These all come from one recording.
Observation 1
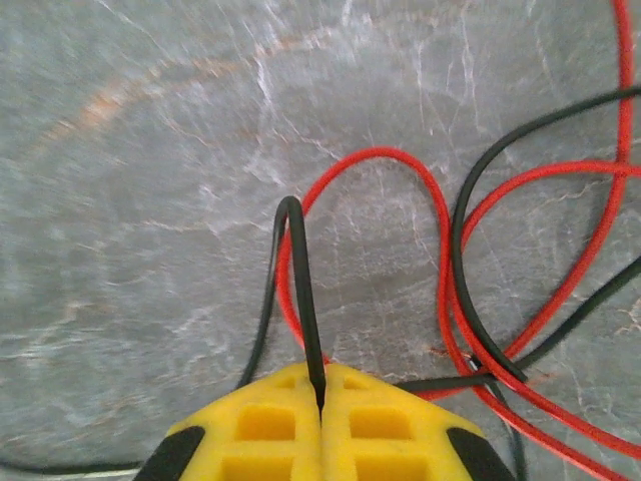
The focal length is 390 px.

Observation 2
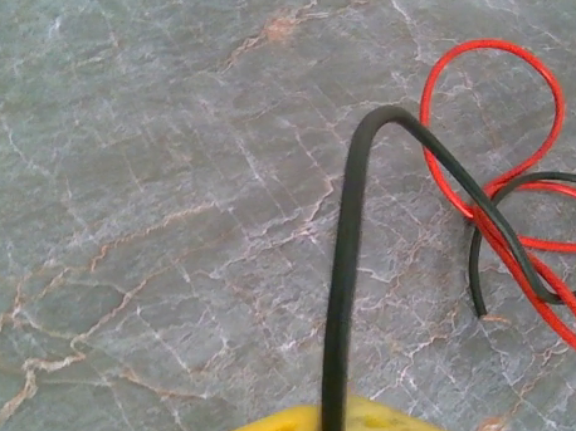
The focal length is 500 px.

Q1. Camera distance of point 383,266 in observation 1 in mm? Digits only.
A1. 128

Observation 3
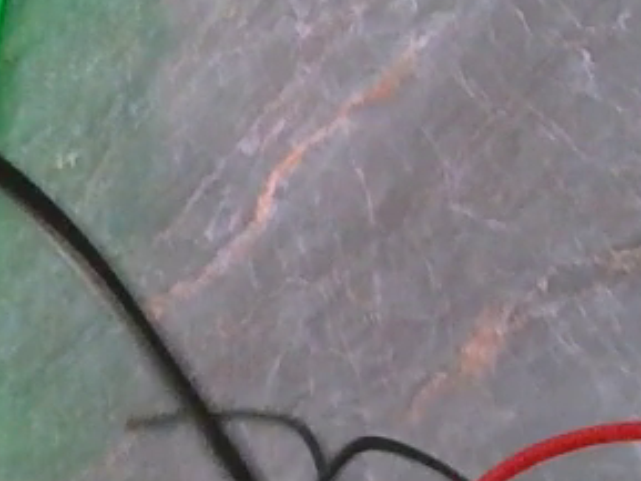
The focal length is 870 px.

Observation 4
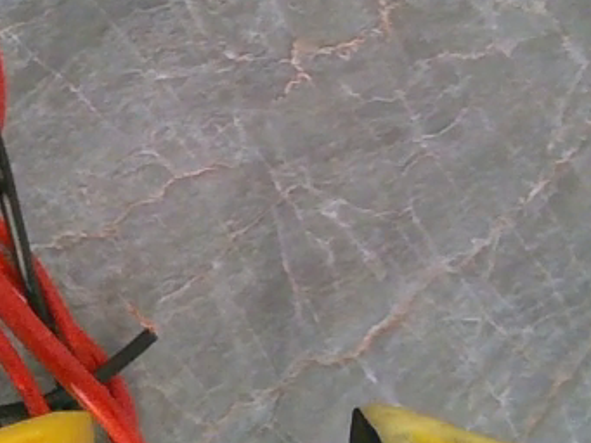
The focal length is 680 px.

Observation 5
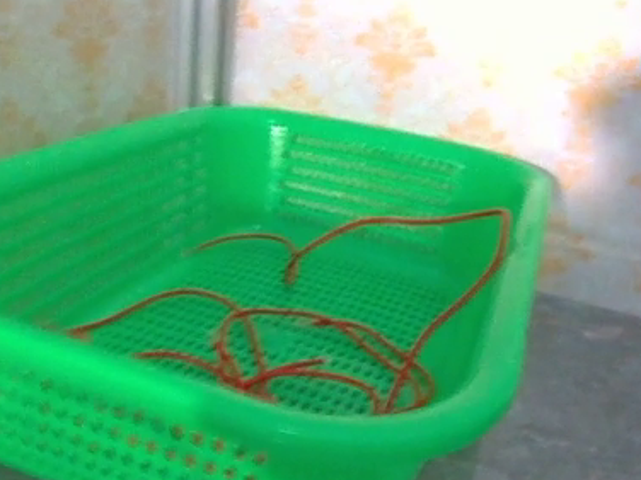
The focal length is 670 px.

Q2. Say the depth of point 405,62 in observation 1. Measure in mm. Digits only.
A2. 132

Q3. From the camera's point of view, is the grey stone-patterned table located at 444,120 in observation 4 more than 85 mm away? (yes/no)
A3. yes

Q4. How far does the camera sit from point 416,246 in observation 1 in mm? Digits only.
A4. 128

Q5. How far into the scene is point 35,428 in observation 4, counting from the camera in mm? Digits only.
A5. 82

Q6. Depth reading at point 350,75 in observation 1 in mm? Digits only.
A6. 134

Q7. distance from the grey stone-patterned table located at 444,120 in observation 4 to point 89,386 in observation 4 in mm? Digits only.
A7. 119

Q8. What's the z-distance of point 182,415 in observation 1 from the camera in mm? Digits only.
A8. 132

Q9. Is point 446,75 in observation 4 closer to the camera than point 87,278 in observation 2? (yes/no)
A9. no

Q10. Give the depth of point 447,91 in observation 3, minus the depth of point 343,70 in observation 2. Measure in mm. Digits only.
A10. 67

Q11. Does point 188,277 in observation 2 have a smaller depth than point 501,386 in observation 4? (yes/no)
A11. yes

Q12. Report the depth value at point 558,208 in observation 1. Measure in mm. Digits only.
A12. 124

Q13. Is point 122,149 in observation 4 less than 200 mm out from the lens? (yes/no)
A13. yes

